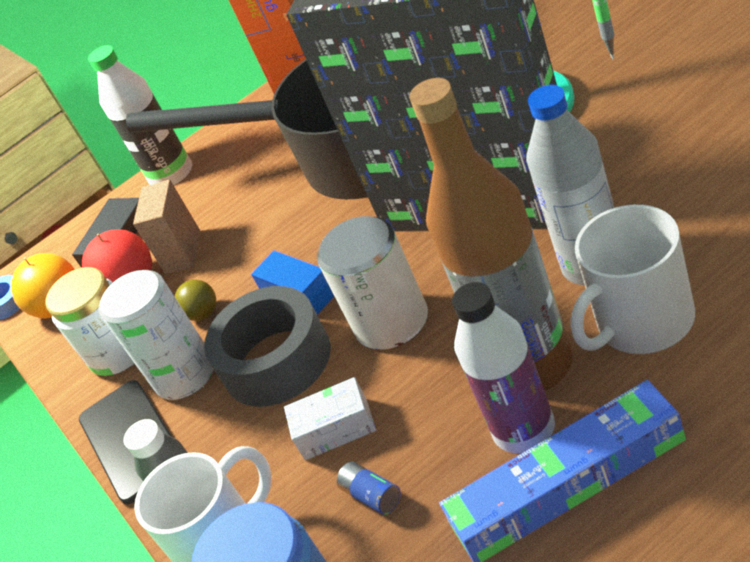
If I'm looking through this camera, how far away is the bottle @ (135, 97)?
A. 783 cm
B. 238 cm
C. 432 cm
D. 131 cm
D
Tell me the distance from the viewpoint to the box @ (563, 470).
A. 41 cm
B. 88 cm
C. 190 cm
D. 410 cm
B
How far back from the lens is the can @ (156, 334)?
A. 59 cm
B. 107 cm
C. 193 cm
B
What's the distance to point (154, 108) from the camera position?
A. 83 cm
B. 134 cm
B
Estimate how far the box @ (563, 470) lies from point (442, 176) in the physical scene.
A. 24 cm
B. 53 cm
A
